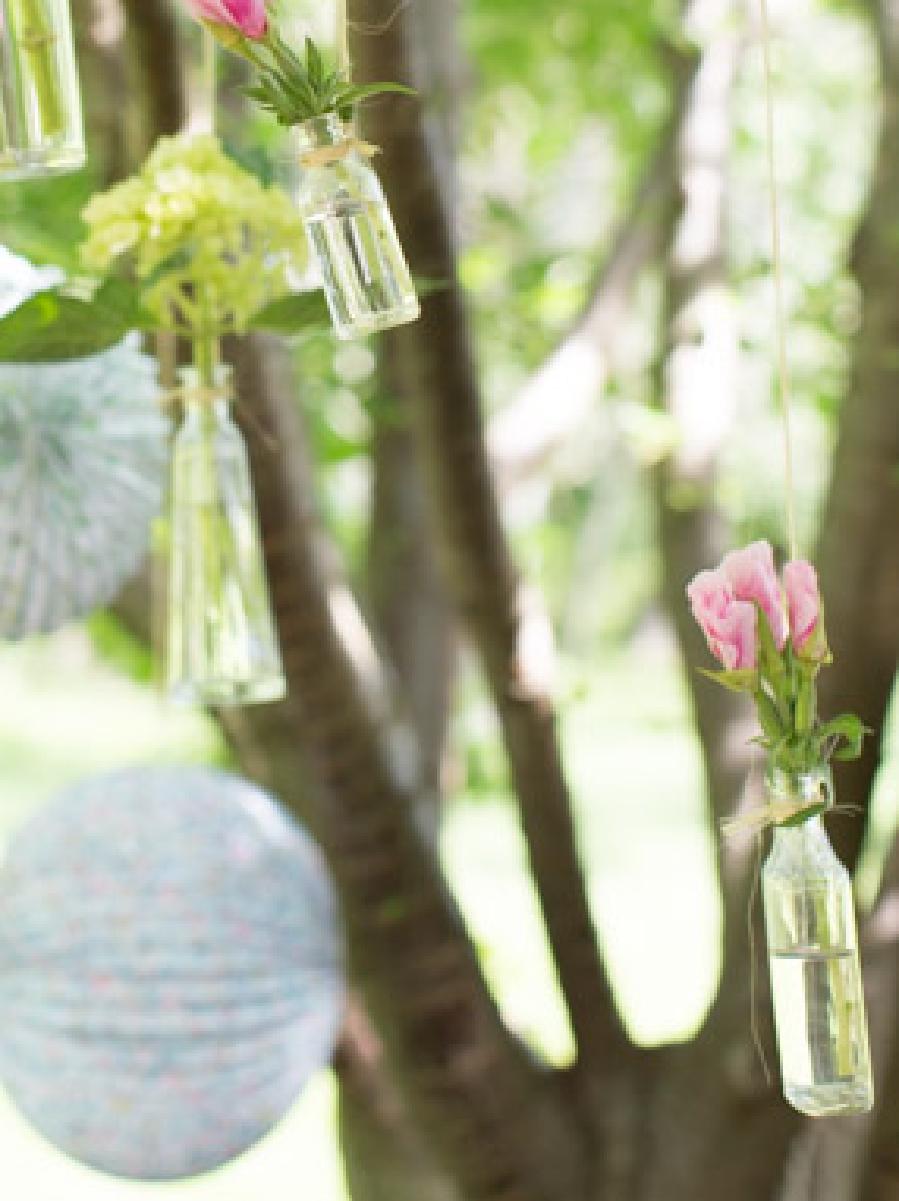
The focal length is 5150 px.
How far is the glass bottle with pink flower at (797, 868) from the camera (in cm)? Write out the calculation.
Opposite edges: (753, 543), (862, 1115)
Real size: about 23.1 cm
Size in the image = sqrt((862 - 753)^2 + (1115 - 543)^2) = 582 px
Distance = focal length * real size / size in the image = 5150 * 23.1 / 582 = 204.4 cm
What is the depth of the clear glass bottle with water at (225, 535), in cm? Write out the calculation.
Opposite edges: (187, 368), (244, 708)
Real size: about 15.5 cm
Size in the image = sqrt((244 - 187)^2 + (708 - 368)^2) = 345 px
Distance = focal length * real size / size in the image = 5150 * 15.5 / 345 = 231.4 cm
